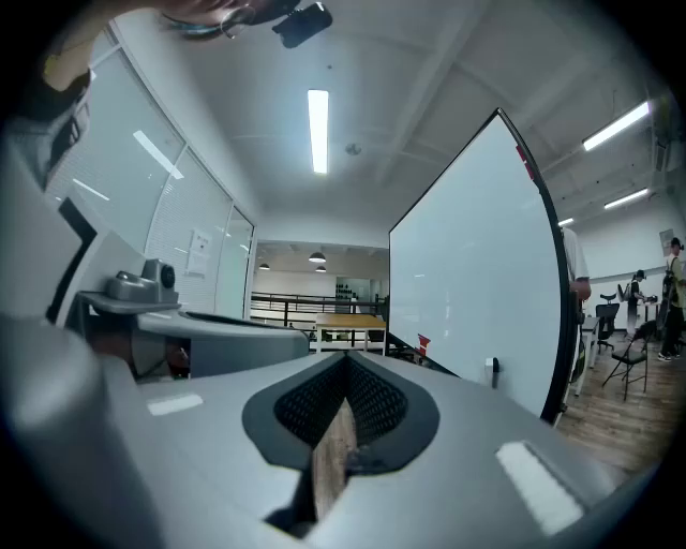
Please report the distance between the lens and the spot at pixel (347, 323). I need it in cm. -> 213.9 centimeters
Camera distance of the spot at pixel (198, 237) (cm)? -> 145.4 centimeters
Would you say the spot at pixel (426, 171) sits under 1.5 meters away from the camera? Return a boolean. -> False
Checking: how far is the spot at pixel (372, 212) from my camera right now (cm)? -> 330.5 centimeters
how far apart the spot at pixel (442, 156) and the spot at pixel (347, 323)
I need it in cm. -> 315.9 centimeters
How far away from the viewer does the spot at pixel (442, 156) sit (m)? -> 2.194 meters
